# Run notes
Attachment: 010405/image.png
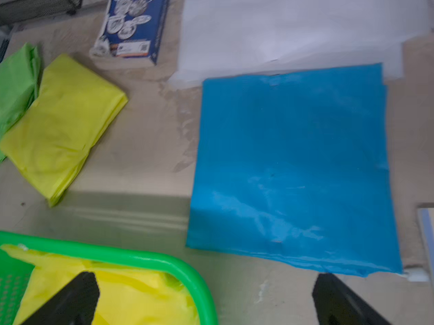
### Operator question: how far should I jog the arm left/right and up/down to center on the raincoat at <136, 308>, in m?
0.084 metres to the left, then 0.188 metres down.

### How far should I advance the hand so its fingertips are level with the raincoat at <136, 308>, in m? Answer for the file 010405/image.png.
Roughly 0.109 metres.

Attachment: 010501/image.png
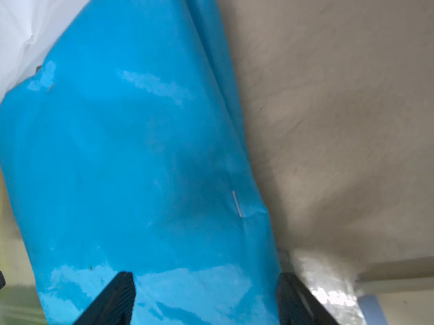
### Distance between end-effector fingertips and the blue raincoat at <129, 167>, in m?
Roughly 0.069 metres.

